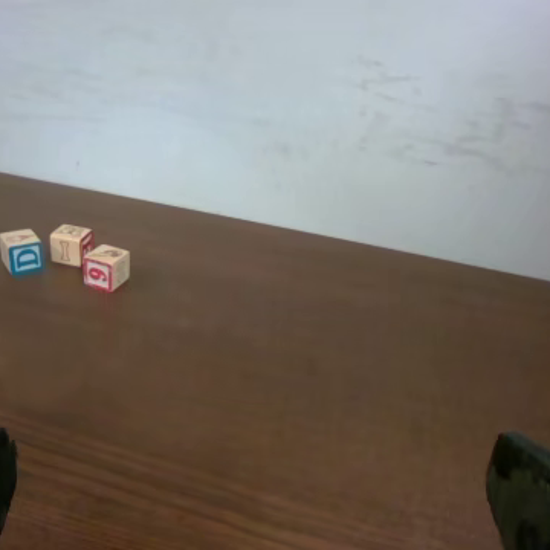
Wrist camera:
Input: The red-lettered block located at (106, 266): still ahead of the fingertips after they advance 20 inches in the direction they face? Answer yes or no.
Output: No
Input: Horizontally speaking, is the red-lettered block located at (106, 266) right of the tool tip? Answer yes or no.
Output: No
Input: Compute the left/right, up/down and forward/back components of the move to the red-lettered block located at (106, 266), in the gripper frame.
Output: 5.2 inches to the left, then 4.3 inches down, then 13.2 inches forward
